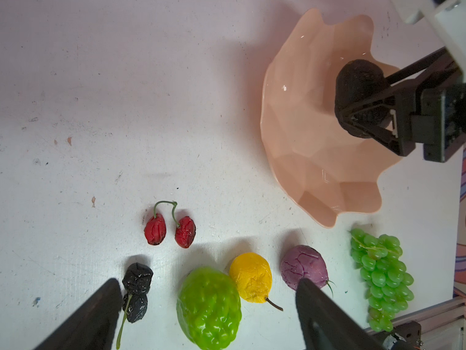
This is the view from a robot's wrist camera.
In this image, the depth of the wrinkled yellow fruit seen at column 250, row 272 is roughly 9.9 in.
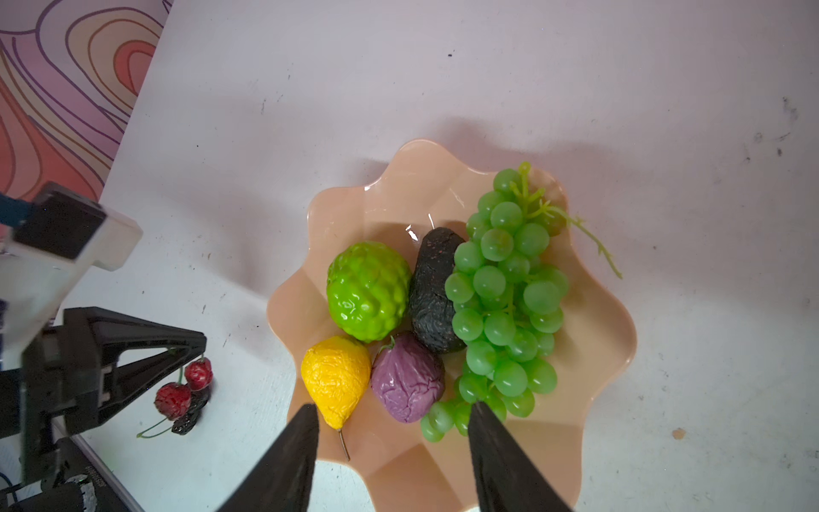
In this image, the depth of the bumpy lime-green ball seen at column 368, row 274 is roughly 8.1 in.
